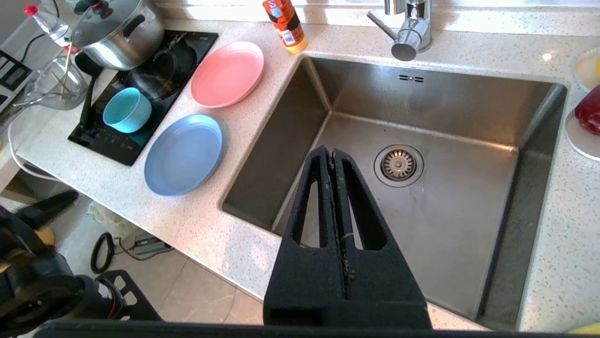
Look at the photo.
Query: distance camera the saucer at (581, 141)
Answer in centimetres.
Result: Roughly 41.0 cm.
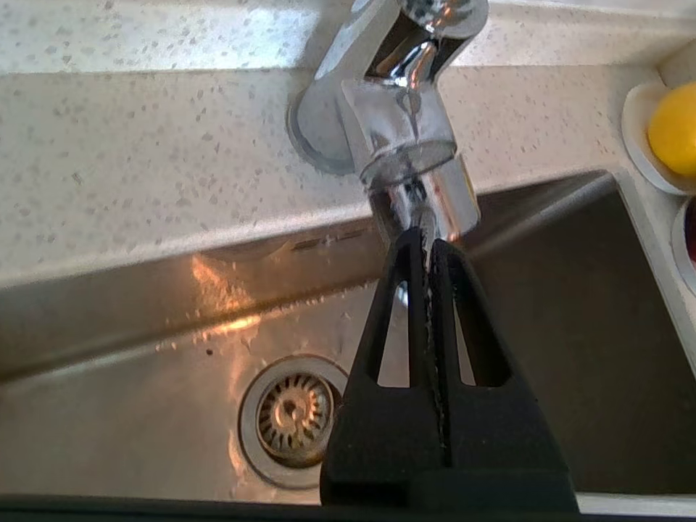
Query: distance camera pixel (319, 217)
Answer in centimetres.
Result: Roughly 22.3 cm.
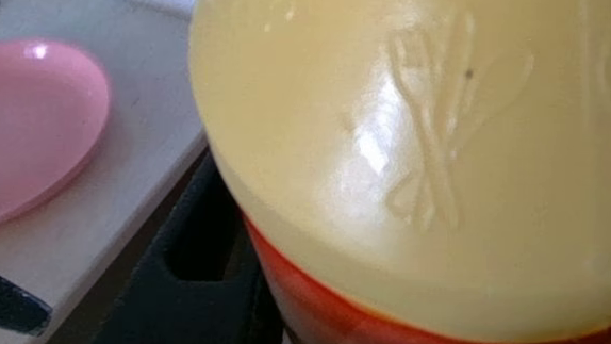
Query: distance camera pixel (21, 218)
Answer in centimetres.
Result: Roughly 52.6 cm.
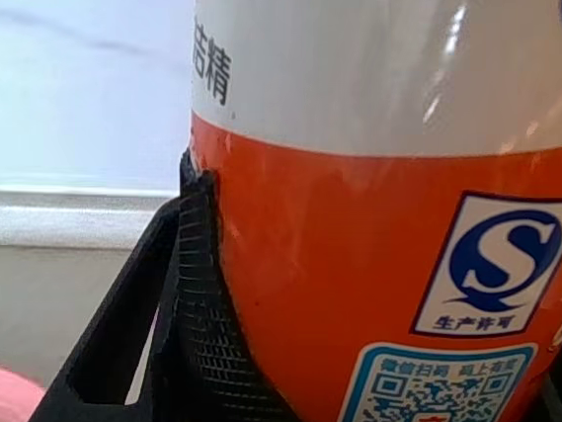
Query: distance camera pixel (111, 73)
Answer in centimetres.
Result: Roughly 33.3 cm.
